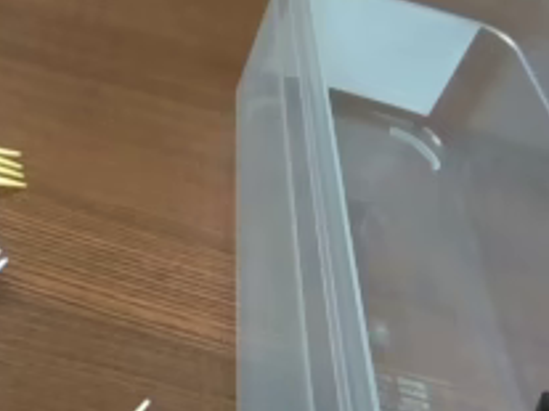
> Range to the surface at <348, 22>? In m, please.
0.423 meters
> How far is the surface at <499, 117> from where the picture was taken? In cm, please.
44.0 centimeters
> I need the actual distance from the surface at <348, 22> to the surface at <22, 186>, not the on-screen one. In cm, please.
18.1 centimeters
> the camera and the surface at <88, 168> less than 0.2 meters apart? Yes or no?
no
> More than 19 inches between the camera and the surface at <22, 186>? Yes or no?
no
